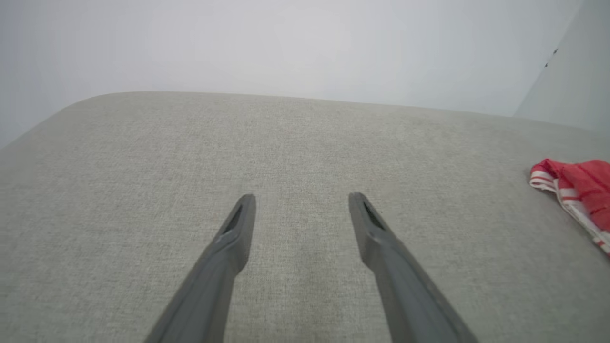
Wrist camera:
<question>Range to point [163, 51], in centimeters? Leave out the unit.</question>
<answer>50.3</answer>
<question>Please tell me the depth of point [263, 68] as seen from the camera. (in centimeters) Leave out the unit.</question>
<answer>54.4</answer>
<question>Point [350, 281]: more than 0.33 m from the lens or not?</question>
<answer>no</answer>
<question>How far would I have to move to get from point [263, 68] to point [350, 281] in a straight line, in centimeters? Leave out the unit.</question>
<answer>50.2</answer>
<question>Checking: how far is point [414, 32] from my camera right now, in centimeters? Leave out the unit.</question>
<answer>52.5</answer>
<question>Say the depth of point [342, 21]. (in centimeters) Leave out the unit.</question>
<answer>50.1</answer>
